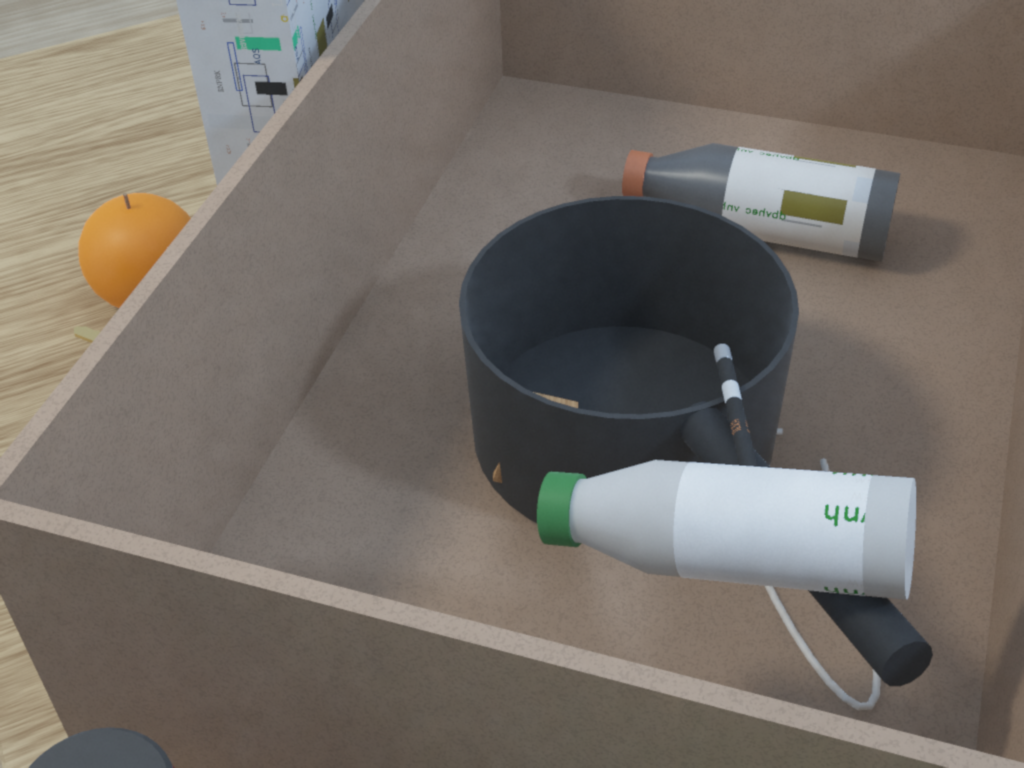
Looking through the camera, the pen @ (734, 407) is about 625mm away.
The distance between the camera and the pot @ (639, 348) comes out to 802mm.
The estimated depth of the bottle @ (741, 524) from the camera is 519mm.
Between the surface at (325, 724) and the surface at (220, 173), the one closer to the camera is the surface at (325, 724).
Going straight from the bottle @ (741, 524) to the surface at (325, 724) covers 180mm.
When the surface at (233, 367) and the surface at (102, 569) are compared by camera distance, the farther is the surface at (233, 367).
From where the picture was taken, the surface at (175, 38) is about 1088mm away.
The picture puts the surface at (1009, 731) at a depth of 533mm.
